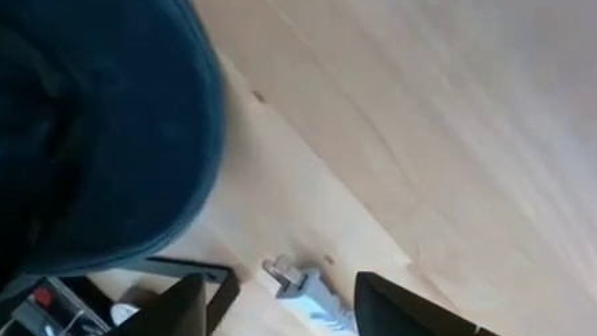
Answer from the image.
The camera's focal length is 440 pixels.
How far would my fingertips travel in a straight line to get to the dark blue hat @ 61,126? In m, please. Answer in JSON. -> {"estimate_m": 0.154}
